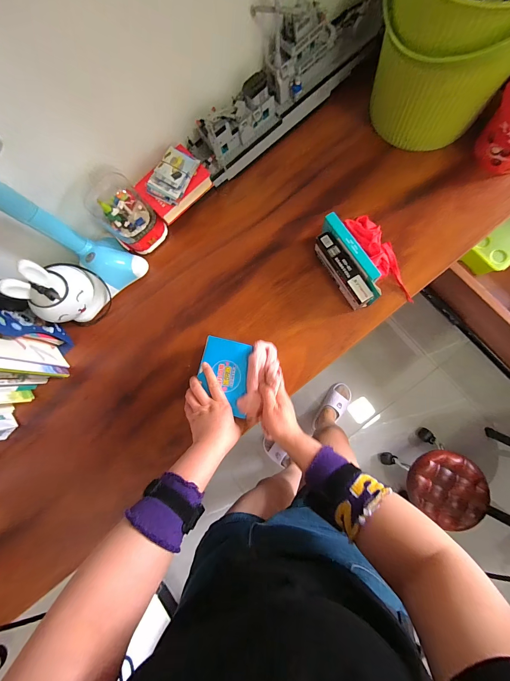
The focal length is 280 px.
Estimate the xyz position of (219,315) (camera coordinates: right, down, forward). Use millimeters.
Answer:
(-79, -55, 615)

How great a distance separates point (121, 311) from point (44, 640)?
0.534m

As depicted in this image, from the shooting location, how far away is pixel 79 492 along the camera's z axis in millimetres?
628

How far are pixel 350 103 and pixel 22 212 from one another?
69.4 cm

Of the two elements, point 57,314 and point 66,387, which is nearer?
point 57,314

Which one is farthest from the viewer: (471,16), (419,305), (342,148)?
(419,305)

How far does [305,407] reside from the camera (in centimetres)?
127.1

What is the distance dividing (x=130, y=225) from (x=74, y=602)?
0.593m

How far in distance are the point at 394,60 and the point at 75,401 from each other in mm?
939

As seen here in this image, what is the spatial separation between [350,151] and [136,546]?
80.9 centimetres

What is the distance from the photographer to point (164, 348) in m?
0.623

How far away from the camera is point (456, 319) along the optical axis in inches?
28.84

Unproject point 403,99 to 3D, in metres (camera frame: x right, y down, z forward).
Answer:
(0.280, -0.456, 0.527)

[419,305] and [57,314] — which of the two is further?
[419,305]

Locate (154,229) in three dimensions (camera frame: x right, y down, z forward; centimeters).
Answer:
(-22.6, -24.9, 62.3)

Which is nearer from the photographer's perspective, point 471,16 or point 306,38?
point 471,16

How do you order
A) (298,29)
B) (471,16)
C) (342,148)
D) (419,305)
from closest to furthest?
1. (471,16)
2. (298,29)
3. (342,148)
4. (419,305)

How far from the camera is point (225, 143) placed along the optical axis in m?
0.582

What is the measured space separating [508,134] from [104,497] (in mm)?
1068

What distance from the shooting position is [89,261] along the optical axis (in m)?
0.583

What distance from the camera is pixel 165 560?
1.084 feet

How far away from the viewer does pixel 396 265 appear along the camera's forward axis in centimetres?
55.7

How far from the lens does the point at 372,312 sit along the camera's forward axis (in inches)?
22.41
